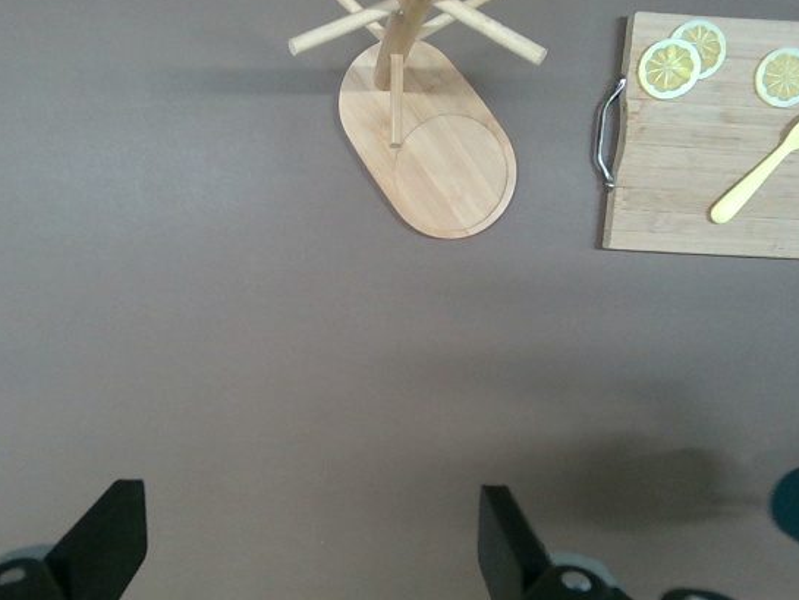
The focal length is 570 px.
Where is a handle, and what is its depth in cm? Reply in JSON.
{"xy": [741, 192], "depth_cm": 59.2}
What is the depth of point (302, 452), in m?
0.640
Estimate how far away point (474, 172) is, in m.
0.594
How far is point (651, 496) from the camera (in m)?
0.659
